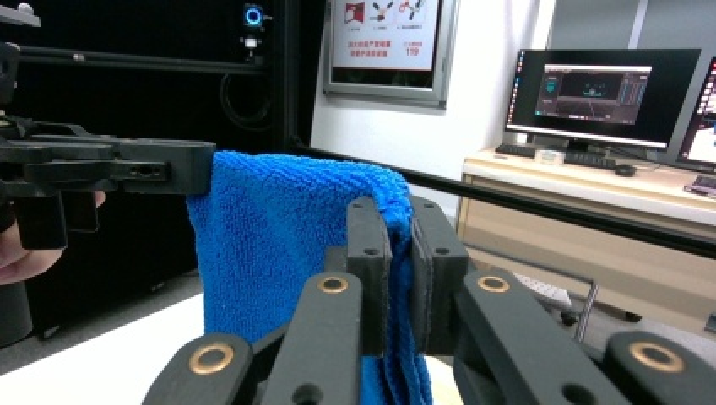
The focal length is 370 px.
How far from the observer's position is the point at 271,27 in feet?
4.863

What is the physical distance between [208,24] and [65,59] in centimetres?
50.4

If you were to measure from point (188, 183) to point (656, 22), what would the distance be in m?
1.975

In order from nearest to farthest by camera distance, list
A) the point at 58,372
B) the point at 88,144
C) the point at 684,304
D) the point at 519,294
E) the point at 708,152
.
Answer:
the point at 519,294 < the point at 88,144 < the point at 58,372 < the point at 684,304 < the point at 708,152

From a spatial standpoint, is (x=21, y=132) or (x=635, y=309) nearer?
(x=21, y=132)

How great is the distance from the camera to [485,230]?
1.482 m

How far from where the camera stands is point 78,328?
138.9cm

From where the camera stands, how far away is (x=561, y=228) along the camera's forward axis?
130.0 cm

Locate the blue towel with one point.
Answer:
(271, 245)

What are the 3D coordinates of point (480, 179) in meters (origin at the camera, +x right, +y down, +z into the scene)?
(0.473, -0.086, 1.409)

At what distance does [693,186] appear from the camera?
112.9 cm

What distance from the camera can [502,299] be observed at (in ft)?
0.212

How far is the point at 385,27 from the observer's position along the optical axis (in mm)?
1495

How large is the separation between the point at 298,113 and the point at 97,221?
1426mm

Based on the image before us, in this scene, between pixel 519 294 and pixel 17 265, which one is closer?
pixel 519 294

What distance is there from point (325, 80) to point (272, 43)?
1.078ft

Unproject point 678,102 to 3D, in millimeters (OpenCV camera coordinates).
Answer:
(1161, -363, 1319)

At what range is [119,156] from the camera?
16.7cm
